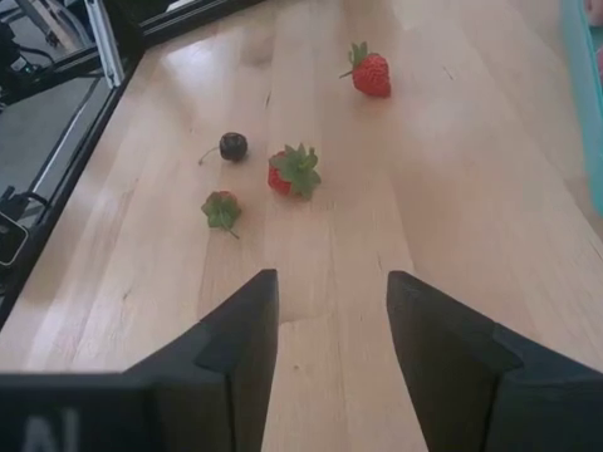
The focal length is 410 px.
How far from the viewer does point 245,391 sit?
0.07 metres

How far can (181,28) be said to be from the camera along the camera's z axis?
0.63 m

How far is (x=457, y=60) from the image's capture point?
0.34 meters

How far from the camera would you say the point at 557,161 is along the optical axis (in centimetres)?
24.1

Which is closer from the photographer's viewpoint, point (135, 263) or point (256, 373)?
point (256, 373)

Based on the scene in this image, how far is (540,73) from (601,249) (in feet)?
0.52

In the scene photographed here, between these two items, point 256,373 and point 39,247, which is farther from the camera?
point 39,247

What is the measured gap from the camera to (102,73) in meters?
0.64

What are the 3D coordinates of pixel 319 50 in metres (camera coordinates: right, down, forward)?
(0.020, -0.188, 0.436)

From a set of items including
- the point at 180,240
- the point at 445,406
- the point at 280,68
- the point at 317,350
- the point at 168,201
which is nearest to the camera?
the point at 445,406

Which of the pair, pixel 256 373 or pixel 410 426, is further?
pixel 410 426

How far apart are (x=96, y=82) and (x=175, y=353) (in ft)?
2.23

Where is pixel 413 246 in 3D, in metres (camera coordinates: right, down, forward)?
(0.066, 0.012, 0.239)

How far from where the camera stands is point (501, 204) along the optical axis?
0.774 ft

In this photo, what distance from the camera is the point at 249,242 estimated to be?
0.29 metres

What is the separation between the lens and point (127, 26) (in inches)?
24.27

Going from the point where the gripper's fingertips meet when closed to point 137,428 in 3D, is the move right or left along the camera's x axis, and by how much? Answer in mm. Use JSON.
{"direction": "left", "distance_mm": 25}

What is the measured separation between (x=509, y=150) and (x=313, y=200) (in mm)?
132

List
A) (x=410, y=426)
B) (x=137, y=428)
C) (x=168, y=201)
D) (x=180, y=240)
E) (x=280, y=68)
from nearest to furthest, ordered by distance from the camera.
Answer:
(x=137, y=428) → (x=410, y=426) → (x=180, y=240) → (x=168, y=201) → (x=280, y=68)

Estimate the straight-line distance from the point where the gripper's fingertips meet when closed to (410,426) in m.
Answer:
0.11

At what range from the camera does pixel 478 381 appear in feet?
0.21

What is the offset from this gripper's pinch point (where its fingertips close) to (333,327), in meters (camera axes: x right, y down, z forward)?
(0.007, 0.037, 0.114)

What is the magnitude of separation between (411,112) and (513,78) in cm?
7.7

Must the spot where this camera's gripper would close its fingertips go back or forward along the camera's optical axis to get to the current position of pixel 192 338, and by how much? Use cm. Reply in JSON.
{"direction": "back", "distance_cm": 4.2}

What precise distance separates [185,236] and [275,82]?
202 mm

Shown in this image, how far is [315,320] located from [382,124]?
170 millimetres

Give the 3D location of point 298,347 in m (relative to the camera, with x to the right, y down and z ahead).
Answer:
(-0.002, 0.066, 0.223)
